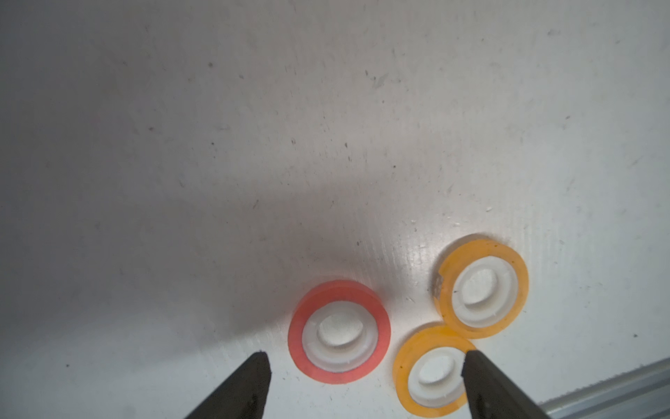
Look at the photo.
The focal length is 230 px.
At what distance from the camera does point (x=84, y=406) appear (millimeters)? around 119 mm
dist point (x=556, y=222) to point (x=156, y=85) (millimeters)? around 208 mm
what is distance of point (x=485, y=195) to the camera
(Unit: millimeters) around 126 mm
